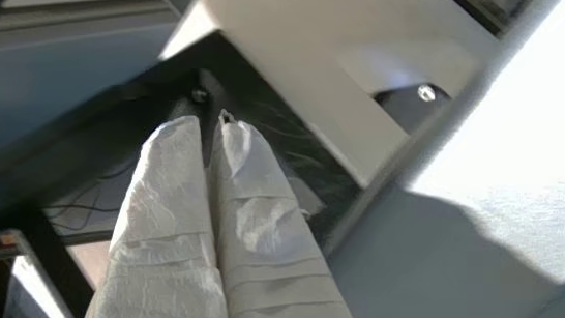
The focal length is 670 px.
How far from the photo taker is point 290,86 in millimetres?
246

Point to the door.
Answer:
[559, 166]

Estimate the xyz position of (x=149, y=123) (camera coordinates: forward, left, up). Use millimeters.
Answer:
(244, 50, 13)

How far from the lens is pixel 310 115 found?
240 mm

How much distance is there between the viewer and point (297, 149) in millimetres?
234

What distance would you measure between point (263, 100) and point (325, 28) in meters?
0.079

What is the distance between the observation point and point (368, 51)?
0.316 metres

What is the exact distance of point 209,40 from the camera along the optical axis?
9.69 inches

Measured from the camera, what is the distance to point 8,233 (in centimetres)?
22.4

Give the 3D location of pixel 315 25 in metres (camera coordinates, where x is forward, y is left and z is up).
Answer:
(0.300, -0.012, 0.057)

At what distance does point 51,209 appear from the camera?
0.238 metres

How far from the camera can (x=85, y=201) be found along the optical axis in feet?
0.802
